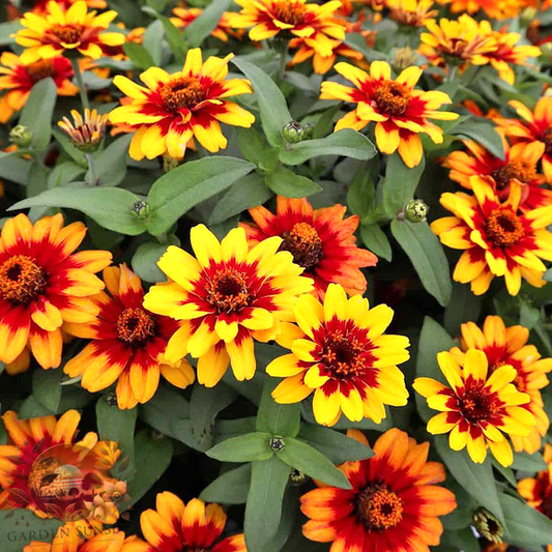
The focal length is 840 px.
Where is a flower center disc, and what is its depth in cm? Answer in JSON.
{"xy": [303, 244], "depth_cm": 27.1}
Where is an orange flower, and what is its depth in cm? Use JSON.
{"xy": [382, 499], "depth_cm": 27.0}
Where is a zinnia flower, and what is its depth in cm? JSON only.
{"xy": [225, 299], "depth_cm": 24.5}
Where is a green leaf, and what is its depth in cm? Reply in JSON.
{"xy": [93, 206], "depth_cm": 26.5}
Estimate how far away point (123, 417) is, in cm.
27.0
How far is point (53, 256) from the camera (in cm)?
27.0
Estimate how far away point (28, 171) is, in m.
0.32
